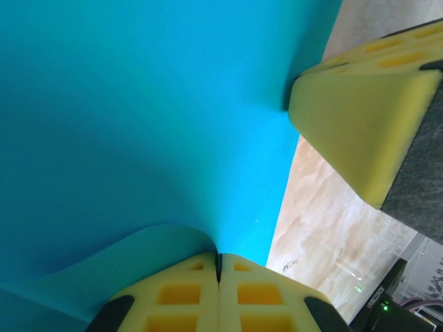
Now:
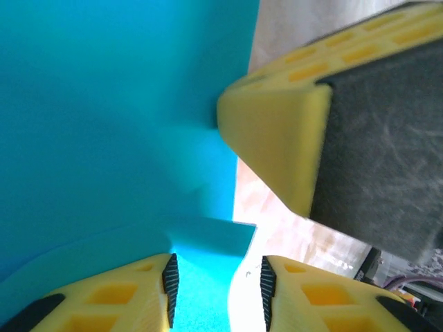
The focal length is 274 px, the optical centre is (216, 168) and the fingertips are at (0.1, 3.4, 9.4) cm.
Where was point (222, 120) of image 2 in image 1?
[295, 103]
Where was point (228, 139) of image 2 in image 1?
[297, 121]
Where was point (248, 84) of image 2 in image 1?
[329, 69]
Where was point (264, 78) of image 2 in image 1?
[347, 64]
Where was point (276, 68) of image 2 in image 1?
[358, 56]
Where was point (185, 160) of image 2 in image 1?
[251, 142]
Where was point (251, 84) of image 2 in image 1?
[332, 69]
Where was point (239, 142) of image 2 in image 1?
[310, 125]
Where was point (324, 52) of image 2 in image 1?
[414, 42]
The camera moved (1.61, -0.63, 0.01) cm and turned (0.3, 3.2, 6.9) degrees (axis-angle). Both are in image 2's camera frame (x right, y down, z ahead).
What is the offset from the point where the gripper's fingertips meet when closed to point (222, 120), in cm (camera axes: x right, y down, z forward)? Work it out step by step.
Same point in image 1: (295, 103)
Lens distortion: small
Corrected for the turn = (295, 103) rotated by (-0.3, -3.2, -6.9) degrees = (271, 97)
Parallax in x = 271 − 222 = 49 px
Pixels from centre = 271 − 216 = 55 px
Depth = (focal length × move right − pixels from centre × move ahead) / parallax = (274 × 1.61 − 55 × 0.01) / 49 = (441.14 − 0.55) / 49 = 440.59 / 49 = 9.0 cm
Right of the camera = (x − centre x) × depth / focal length = (222 − 216) × 9.0 / 274 = 0.2 cm
Down from the camera = (y − centre y) × depth / focal length = (120 − 168) × 9.0 / 274 = -1.6 cm
From the fingertips = (right, down, depth) − fingertips = (0.2, -1.6, 9.0) − (0.1, 3.4, 9.4) = (0.1, -5.0, -0.4) cm
Between the fingers? no
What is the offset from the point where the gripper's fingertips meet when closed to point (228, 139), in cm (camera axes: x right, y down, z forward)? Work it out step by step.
Same point in image 1: (297, 121)
Lens distortion: small
Corrected for the turn = (297, 121) rotated by (-0.3, -3.2, -6.9) degrees = (275, 115)
Parallax in x = 275 − 228 = 47 px
Pixels from centre = 275 − 216 = 59 px
Depth = (focal length × move right − pixels from centre × move ahead) / parallax = (274 × 1.61 − 59 × 0.01) / 47 = (441.14 − 0.59) / 47 = 440.55 / 47 = 9.4 cm
Right of the camera = (x − centre x) × depth / focal length = (228 − 216) × 9.4 / 274 = 0.4 cm
Down from the camera = (y − centre y) × depth / focal length = (139 − 168) × 9.4 / 274 = -1.0 cm
From the fingertips = (right, down, depth) − fingertips = (0.4, -1.0, 9.4) − (0.1, 3.4, 9.4) = (0.3, -4.4, 0.0) cm
Between the fingers? no
